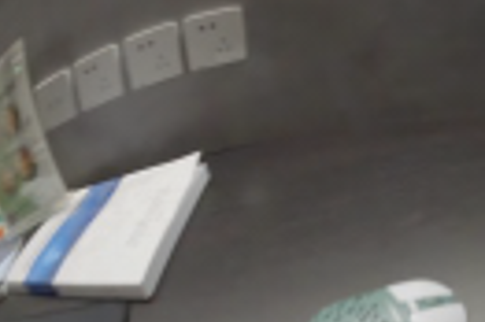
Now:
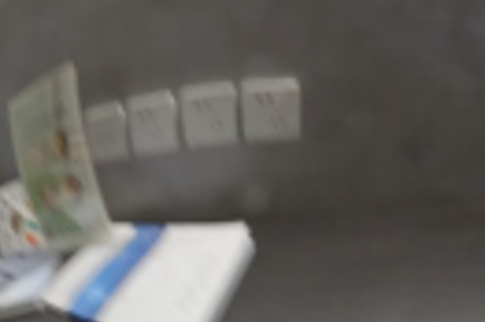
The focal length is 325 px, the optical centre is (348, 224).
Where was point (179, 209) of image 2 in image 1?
[131, 156]
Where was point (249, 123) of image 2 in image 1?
[193, 52]
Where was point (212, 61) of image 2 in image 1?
[152, 0]
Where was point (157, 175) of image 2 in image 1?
[106, 127]
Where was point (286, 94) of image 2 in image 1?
[228, 15]
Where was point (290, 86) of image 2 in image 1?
[232, 9]
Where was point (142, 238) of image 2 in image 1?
[97, 195]
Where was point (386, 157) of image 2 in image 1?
[341, 68]
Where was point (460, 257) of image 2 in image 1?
[434, 157]
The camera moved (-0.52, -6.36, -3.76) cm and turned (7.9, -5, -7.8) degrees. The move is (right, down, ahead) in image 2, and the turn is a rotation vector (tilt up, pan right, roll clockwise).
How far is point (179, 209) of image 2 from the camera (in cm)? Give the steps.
In image 1: (131, 156)
Lens distortion: too large to triangulate
Depth ≈ 51.9 cm
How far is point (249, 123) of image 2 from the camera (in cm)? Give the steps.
In image 1: (193, 52)
Lens distortion: too large to triangulate
Depth ≈ 47.3 cm
